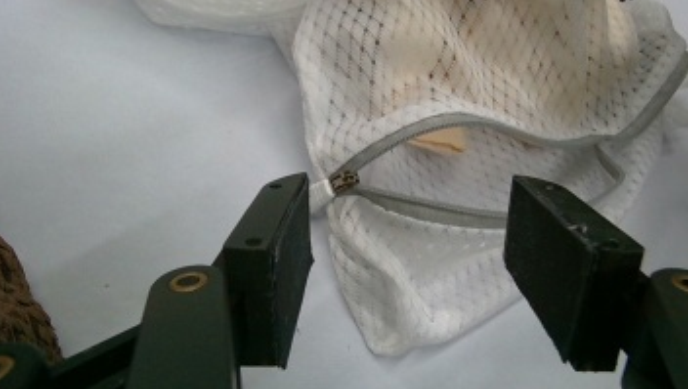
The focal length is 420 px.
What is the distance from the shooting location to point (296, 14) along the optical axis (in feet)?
0.644

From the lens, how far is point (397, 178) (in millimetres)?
183

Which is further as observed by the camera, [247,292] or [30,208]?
[30,208]

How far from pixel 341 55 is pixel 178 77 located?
7.5cm

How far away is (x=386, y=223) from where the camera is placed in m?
0.173

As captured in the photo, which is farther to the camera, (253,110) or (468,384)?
(253,110)

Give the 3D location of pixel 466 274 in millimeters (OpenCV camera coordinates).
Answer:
(52, 34, 176)

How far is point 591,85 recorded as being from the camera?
20.8 cm

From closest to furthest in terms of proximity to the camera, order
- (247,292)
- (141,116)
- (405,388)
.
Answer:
(247,292), (405,388), (141,116)

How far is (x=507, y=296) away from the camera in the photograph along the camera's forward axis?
17.4cm

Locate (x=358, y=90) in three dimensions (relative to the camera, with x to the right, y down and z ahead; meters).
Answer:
(0.006, -0.043, 0.177)

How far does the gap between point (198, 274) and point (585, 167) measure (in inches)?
7.96

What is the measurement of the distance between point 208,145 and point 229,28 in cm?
7.0

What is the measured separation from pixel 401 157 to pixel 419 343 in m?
0.078

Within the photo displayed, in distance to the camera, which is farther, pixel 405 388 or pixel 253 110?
pixel 253 110

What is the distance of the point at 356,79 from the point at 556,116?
108 millimetres

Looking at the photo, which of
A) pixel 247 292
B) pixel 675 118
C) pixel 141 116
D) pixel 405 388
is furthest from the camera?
pixel 675 118

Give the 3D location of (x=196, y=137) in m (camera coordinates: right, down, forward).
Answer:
(-0.062, -0.024, 0.180)

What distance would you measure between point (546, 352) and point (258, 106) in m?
0.162

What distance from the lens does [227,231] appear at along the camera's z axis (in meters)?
0.162

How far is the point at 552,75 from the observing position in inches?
8.21

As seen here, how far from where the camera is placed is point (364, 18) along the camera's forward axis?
176 millimetres

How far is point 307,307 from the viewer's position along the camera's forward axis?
0.155 m
